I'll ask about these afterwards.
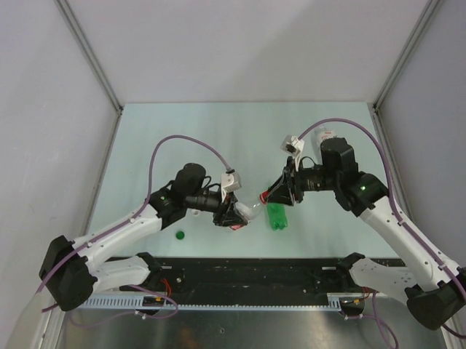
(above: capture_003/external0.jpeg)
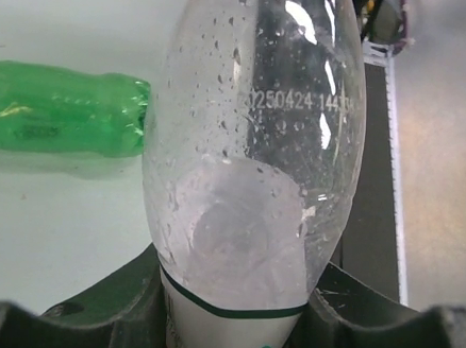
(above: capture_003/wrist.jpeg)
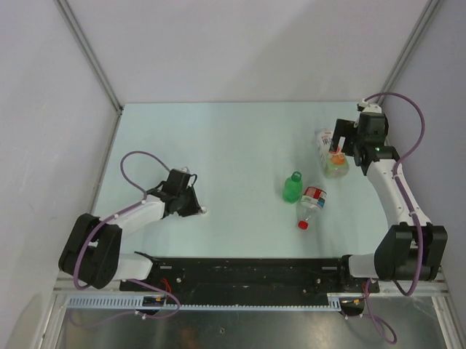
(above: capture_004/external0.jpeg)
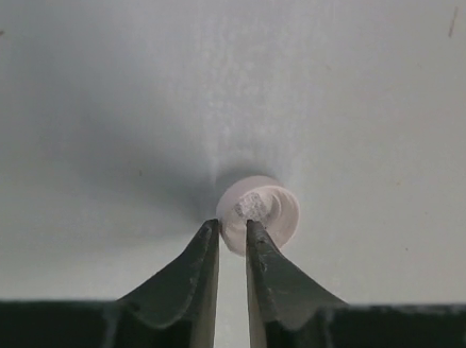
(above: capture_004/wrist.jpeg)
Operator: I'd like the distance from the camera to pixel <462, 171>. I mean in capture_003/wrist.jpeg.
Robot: 438mm.
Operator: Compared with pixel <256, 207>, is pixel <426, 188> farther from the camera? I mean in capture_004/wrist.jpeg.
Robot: Yes.
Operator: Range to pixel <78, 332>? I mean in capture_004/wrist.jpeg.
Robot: 33mm.
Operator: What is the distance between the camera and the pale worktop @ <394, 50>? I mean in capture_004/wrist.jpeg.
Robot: 148mm.
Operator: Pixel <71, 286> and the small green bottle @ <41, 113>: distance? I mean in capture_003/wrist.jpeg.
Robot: 120mm.
